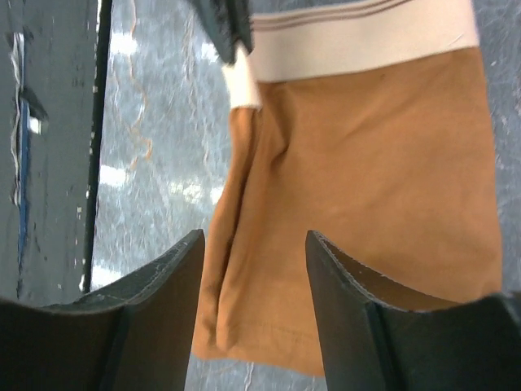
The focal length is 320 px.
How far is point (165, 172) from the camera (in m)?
0.218
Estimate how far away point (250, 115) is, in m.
0.145
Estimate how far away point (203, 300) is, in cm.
20.1
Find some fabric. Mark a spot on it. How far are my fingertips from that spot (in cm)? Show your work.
Where the fingertips would meet: pixel (254, 240), depth ~ 14.9 cm
Fabric: pixel (361, 128), depth ~ 17.3 cm
Forward = object depth - fingertip depth = 17.3 - 14.9 = 2.4 cm
Right of the fingertips ~ 5.8 cm
Down from the fingertips ~ -5.8 cm
Distance = sqrt(forward**2 + right**2 + down**2) = sqrt(2.4**2 + 5.8**2 + (-5.8)**2) = 8.5 cm
